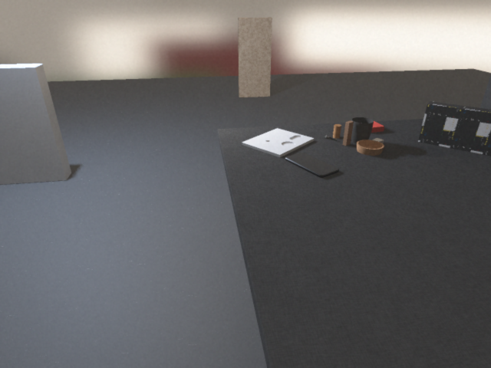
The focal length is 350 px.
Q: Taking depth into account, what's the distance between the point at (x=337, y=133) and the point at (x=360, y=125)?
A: 96 mm.
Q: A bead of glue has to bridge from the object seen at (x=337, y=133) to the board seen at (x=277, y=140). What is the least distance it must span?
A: 77 mm.
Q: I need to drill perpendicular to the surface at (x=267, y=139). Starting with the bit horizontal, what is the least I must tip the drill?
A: 90 degrees.
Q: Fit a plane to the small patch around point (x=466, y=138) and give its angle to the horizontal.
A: 90 degrees.
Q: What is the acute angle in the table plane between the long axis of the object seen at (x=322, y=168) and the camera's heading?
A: 35 degrees.
